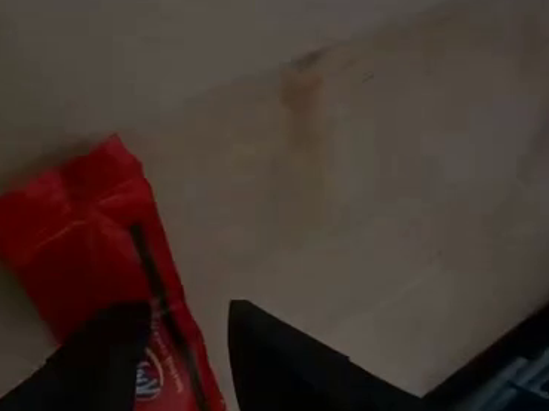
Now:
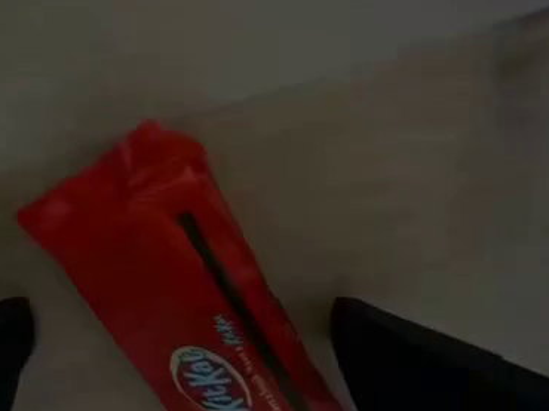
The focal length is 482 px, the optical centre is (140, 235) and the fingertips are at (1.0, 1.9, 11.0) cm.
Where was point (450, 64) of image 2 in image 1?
[258, 96]
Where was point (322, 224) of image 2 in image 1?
[183, 231]
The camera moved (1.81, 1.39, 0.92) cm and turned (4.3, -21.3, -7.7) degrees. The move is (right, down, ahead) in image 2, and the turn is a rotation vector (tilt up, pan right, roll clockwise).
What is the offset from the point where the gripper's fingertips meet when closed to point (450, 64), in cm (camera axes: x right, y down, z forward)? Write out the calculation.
In image 1: (258, 96)
Lens distortion: small
With the camera's turn undone = (258, 96) rotated by (-4.3, 21.3, 7.7) degrees = (493, 145)
Disparity in y = 145 − 64 = 81 px
Pixels from centre = 145 − 235 = -90 px
Depth = (focal length × move down − pixels from centre × move ahead) / disparity = (482 × 1.39 − (-90) × 0.92) / 81 = (669.98 − (-82.8)) / 81 = 752.78 / 81 = 9.3 cm
Right of the camera ≈ 6.1 cm
Down from the camera ≈ -3.4 cm
Offset = (right, down, depth) − fingertips = (6.1, -3.4, 9.3) − (1.0, 1.9, 11.0) = (5.1, -5.3, -1.7) cm
Between the fingers? no
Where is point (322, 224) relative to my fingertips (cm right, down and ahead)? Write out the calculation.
In image 1: (183, 231)
Lens distortion: small
With the camera's turn undone = (183, 231) rotated by (-4.3, 21.3, 7.7) degrees = (377, 289)
Disparity in y = 289 − 224 = 65 px
Pixels from centre = 289 − 235 = 54 px
Depth = (focal length × move down − pixels from centre × move ahead) / disparity = (482 × 1.39 − 54 × 0.92) / 65 = (669.98 − 49.68) / 65 = 620.3 / 65 = 9.5 cm
Right of the camera = (x − centre x) × depth / focal length = (322 − 140) × 9.5 / 482 = 3.6 cm
Down from the camera = (y − centre y) × depth / focal length = (224 − 235) × 9.5 / 482 = -0.2 cm
Offset = (right, down, depth) − fingertips = (3.6, -0.2, 9.5) − (1.0, 1.9, 11.0) = (2.6, -2.1, -1.5) cm
Between the fingers? no
